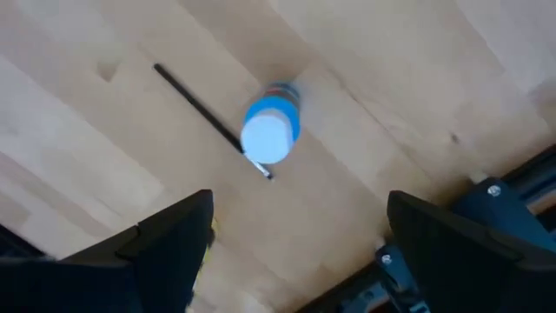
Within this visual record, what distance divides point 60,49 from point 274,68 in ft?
0.604

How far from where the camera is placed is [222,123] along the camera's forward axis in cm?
25.1

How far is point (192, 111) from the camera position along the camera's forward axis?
249 millimetres

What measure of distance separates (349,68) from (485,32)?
100mm

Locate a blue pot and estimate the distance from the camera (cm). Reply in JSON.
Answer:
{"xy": [270, 129], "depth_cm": 14.5}

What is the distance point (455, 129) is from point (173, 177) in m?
0.259

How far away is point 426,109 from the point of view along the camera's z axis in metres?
0.231

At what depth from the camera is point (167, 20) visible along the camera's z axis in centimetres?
22.2

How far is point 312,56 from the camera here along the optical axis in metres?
0.223

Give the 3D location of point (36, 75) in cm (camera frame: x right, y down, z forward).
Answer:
(-21.4, -7.0, 24.8)

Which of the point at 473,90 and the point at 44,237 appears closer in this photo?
the point at 473,90

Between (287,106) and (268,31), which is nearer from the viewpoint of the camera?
(287,106)

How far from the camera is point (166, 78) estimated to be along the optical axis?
237 millimetres

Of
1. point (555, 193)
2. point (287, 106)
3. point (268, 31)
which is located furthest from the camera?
point (555, 193)

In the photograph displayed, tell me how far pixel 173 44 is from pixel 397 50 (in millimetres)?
178

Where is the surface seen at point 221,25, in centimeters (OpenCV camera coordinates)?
(-4.3, -10.1, 22.0)

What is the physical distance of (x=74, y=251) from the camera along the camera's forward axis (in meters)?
0.329

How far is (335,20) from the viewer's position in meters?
0.212
